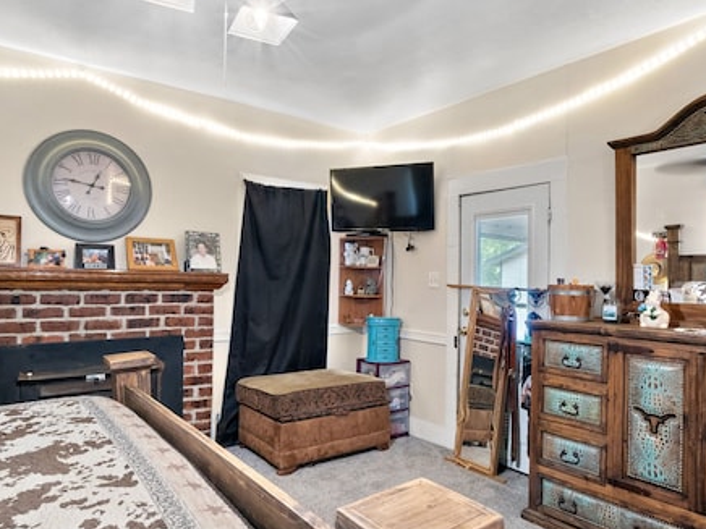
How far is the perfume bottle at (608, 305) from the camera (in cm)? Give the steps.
Endpoints: (608, 284), (611, 322)
Physical span: about 20.0 cm
Apparent span = sqrt((611 - 608)^2 + (322 - 284)^2) = 38 px
Focal length: about 480 px
Depth = focal length * physical span / apparent span = 480 * 20.0 / 38 = 252.6 cm
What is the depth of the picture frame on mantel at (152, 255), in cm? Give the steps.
Endpoints: (125, 253), (176, 254)
Physical span: about 34.7 cm
Apparent span = sqrt((176 - 125)^2 + (254 - 253)^2) = 51 px
Depth = focal length * physical span / apparent span = 480 * 34.7 / 51 = 326.6 cm
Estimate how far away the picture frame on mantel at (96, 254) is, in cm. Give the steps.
Endpoints: (74, 256), (115, 256)
Physical span: about 26.2 cm
Apparent span = 115 - 74 = 41 px
Depth = focal length * physical span / apparent span = 480 * 26.2 / 41 = 306.7 cm
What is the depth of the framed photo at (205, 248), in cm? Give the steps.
Endpoints: (203, 231), (203, 271)
Physical span: about 29.0 cm
Apparent span = 271 - 231 = 40 px
Depth = focal length * physical span / apparent span = 480 * 29.0 / 40 = 348.0 cm
